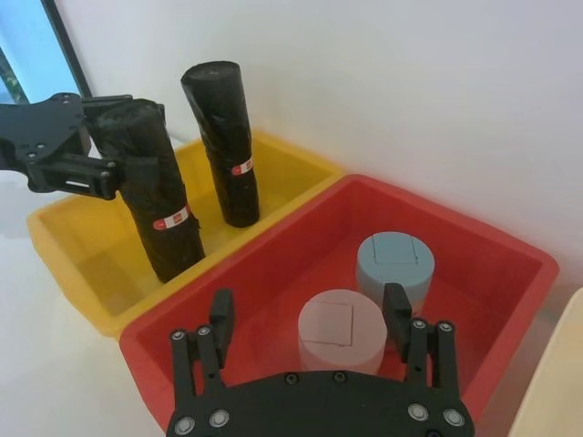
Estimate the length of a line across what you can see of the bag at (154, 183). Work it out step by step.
Real span ≈ 4.4 cm
Edges: (121, 194), (180, 176)
Apparent span = √((180 - 121)² + (194 - 176)²) = 62 px
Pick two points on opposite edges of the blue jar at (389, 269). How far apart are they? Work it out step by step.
Real span ≈ 4.8 cm
Edges: (356, 268), (433, 272)
Apparent span = √((433 - 356)² + (272 - 268)²) = 77 px
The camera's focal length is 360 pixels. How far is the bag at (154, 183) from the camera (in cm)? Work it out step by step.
Distance from the camera = focal length × real span / apparent span = 360 × 4.4 / 62 = 25.5 cm
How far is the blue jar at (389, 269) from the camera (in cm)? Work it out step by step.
Distance from the camera = focal length × real span / apparent span = 360 × 4.8 / 77 = 22.4 cm
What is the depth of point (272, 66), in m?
0.373
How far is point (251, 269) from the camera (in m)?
0.274
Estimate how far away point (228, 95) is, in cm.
29.6
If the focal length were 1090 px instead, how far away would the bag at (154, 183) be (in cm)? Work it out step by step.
Distance from the camera = focal length × real span / apparent span = 1090 × 4.4 / 62 = 77.4 cm
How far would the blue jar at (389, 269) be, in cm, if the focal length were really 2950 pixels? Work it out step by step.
Distance from the camera = focal length × real span / apparent span = 2950 × 4.8 / 77 = 183.9 cm
